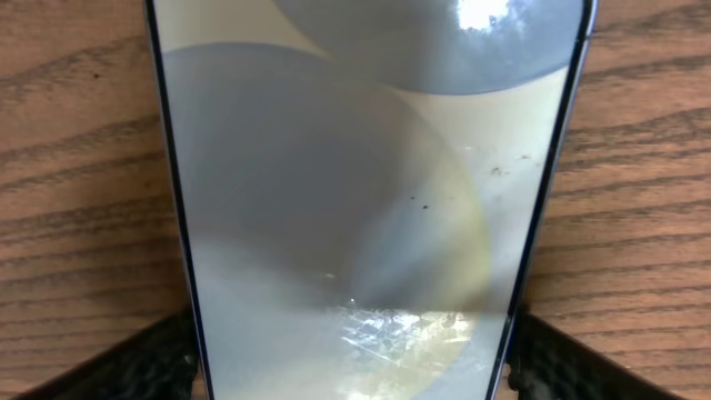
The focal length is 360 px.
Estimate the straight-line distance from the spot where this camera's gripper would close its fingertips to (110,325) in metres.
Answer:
0.069

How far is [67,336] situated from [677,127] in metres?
0.164

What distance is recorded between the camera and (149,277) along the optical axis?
0.094 metres

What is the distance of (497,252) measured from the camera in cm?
7.7

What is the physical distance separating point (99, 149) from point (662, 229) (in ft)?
0.439

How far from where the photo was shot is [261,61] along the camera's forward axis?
64mm

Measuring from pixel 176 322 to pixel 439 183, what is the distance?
6.8 centimetres

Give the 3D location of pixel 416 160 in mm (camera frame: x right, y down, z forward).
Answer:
(11, -8, 69)

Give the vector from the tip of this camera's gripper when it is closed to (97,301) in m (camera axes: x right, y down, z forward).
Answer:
(-0.070, -0.006, 0.003)

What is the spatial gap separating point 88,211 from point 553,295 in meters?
0.119

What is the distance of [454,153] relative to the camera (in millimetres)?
69

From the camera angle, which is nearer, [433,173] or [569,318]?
[433,173]

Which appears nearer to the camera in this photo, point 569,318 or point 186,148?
point 186,148

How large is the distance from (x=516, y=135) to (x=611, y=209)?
0.037m

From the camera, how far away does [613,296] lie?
93mm

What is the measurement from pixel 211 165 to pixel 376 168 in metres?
0.033

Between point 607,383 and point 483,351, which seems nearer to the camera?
point 607,383

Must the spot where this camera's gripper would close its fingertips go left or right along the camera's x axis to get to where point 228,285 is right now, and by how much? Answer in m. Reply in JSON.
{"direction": "left", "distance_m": 0.028}

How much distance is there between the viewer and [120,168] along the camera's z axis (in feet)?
0.273

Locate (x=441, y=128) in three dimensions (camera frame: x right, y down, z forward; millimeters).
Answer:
(16, -13, 67)

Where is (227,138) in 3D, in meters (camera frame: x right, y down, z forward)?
(-0.025, -0.012, 0.069)

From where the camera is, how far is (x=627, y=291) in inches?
3.65

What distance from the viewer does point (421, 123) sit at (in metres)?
0.067

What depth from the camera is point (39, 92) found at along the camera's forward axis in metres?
0.078
